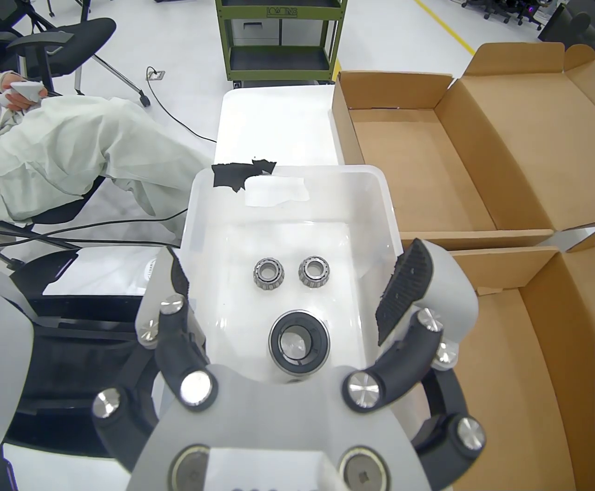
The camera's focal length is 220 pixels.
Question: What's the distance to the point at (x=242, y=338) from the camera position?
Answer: About 0.248 m.

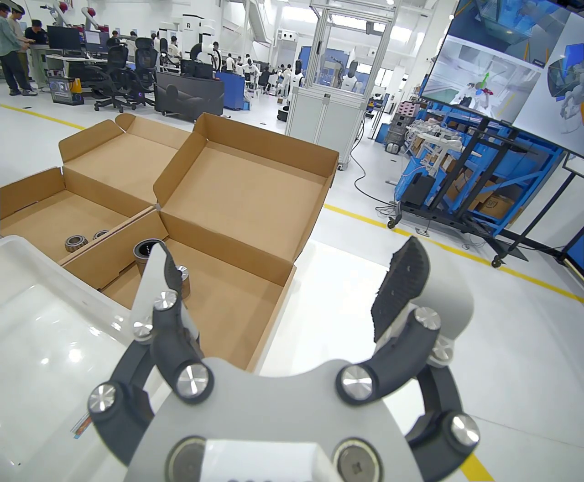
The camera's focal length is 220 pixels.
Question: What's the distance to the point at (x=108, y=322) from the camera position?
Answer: About 0.304 m.

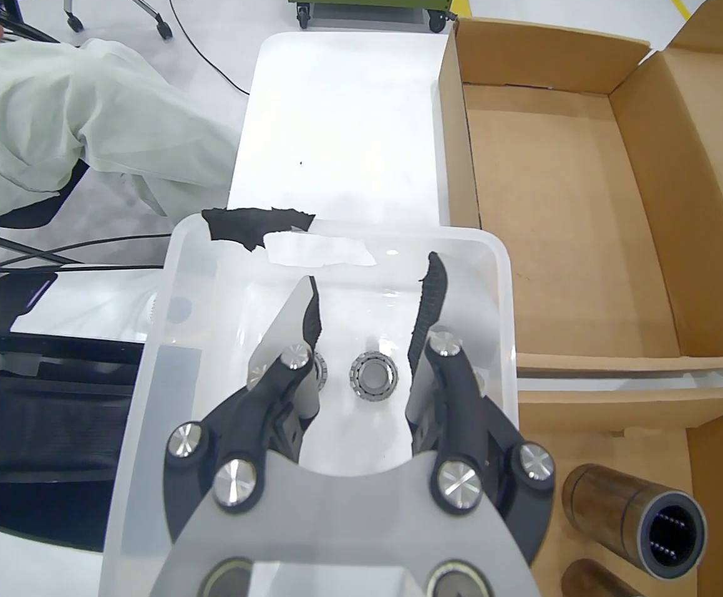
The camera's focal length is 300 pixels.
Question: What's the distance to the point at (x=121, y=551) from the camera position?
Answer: About 0.134 m.

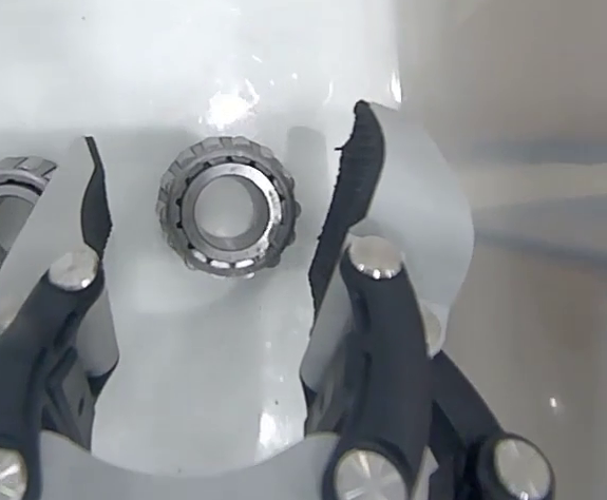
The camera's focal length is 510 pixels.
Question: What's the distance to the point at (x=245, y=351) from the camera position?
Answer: About 0.154 m.

